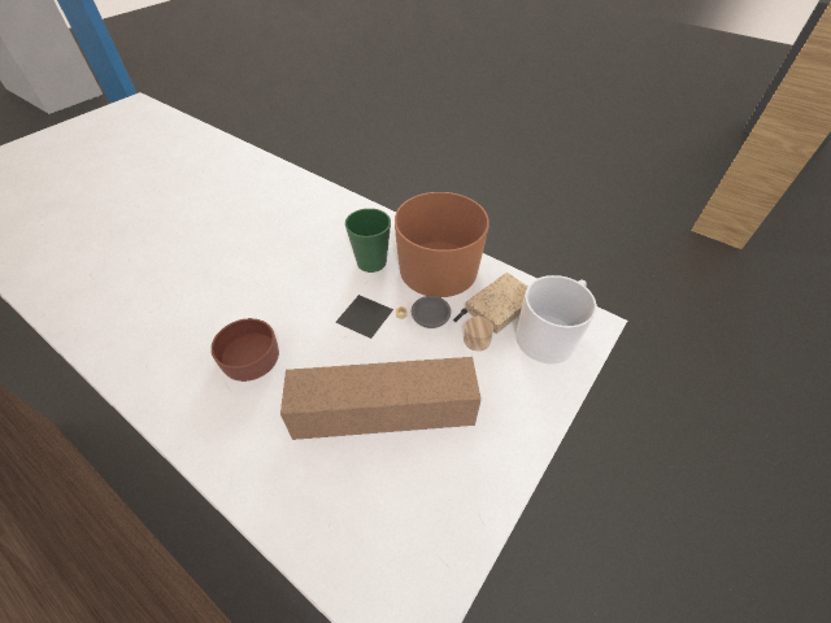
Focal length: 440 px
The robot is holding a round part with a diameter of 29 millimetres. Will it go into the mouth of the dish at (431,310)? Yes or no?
Yes
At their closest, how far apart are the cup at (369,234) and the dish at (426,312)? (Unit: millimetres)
~95 millimetres
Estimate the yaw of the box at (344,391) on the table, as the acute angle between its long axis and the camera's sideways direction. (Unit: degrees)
~5°
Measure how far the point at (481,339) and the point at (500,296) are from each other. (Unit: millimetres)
~93 millimetres
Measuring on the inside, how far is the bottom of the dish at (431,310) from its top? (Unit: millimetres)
~11 millimetres
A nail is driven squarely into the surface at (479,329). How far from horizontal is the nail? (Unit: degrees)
~90°
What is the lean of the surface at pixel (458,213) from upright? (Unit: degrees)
~3°
